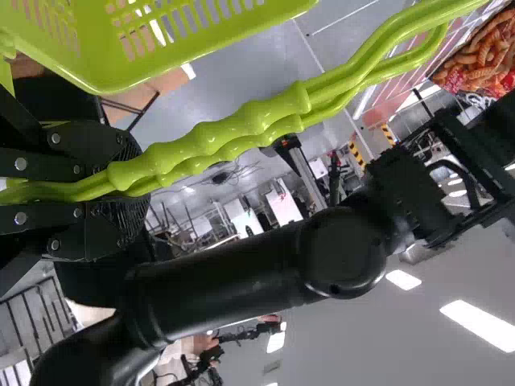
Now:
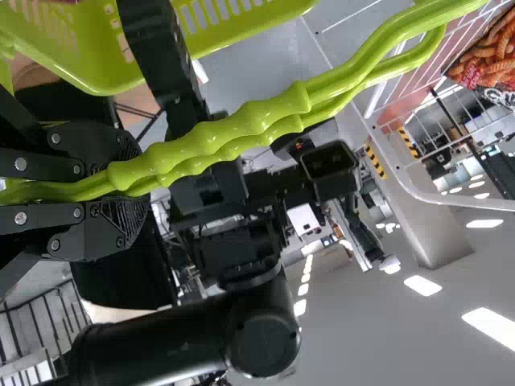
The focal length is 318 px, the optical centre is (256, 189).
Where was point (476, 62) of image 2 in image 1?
[459, 68]
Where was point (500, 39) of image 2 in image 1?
[482, 47]
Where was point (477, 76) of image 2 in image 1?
[460, 82]
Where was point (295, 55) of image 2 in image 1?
[282, 52]
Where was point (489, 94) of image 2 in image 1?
[470, 99]
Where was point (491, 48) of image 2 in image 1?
[473, 56]
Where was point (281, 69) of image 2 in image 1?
[268, 66]
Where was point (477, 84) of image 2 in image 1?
[460, 88]
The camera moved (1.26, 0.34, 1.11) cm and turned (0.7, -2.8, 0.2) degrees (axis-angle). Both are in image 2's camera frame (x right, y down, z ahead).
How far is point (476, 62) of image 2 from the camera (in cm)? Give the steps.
Same point in image 1: (459, 68)
Lens distortion: small
With the camera's turn undone = (459, 68) rotated by (-0.7, 2.8, -0.2) degrees = (480, 68)
Shift in y = 68 − 62 = 6 px, too small to triangulate
Depth by eye ≈ 41.0 cm
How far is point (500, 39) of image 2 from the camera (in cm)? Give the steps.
Same point in image 1: (482, 47)
Lens distortion: small
With the camera's turn undone = (482, 47) rotated by (-0.7, 2.8, -0.2) degrees = (504, 46)
Shift in y = 46 − 39 = 7 px, too small to triangulate
Depth by eye ≈ 37.0 cm
